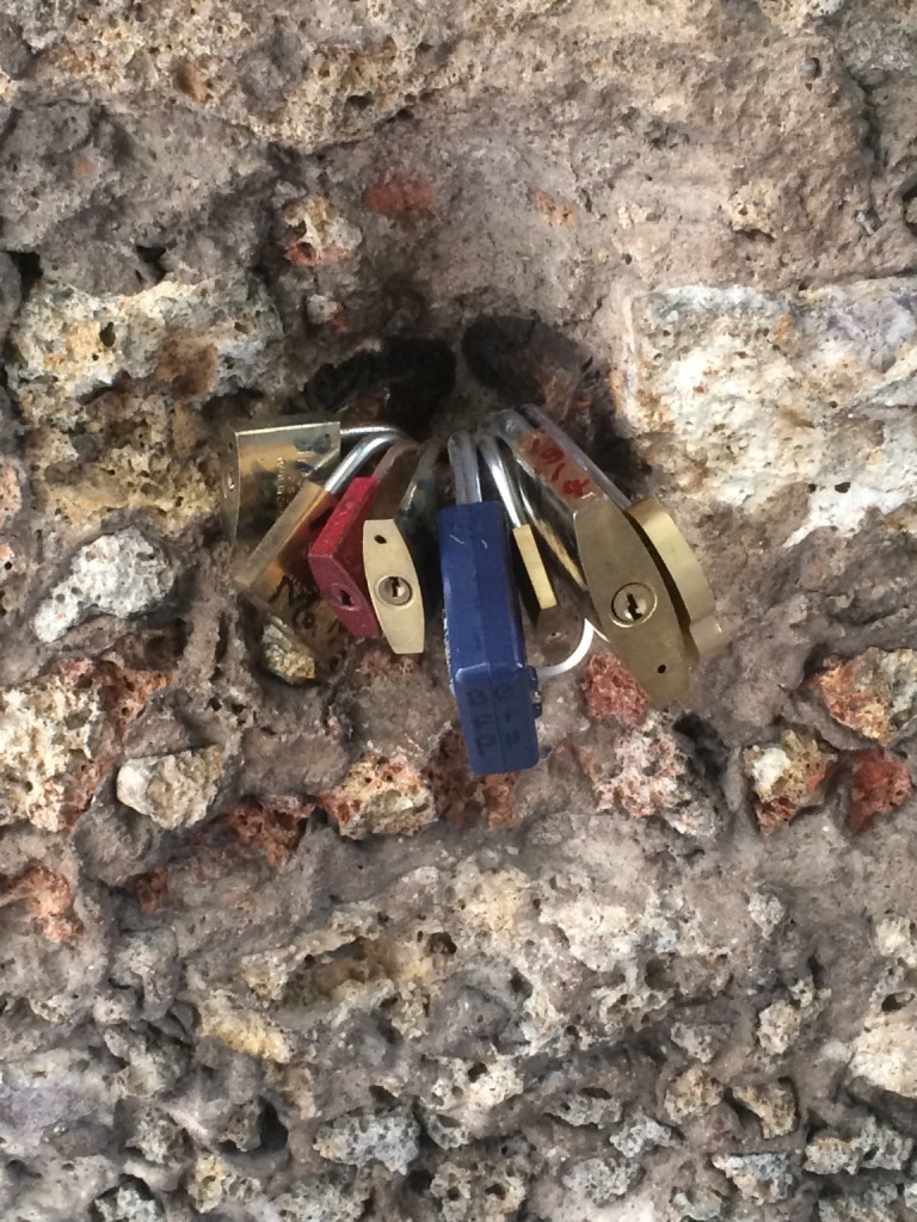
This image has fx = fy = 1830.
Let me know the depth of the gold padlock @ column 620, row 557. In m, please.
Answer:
0.435 m
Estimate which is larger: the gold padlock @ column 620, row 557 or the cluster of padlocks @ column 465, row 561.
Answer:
the cluster of padlocks
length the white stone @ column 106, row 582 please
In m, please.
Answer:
0.038 m
